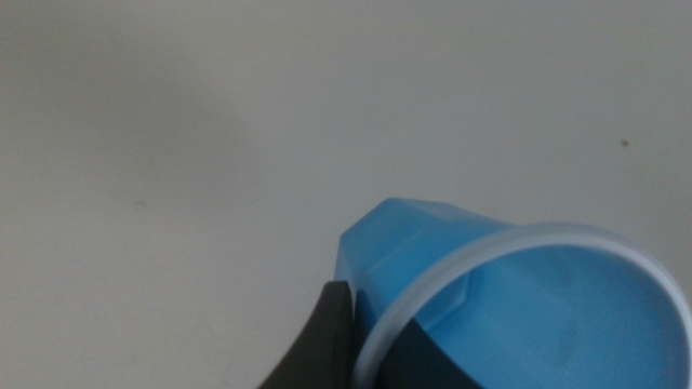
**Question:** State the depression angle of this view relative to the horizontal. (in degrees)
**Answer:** 78 degrees

